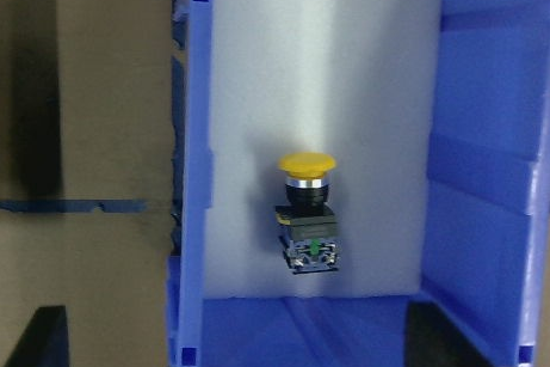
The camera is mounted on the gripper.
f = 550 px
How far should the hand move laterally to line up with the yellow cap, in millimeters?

right by 60

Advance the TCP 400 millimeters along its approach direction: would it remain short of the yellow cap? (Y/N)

N

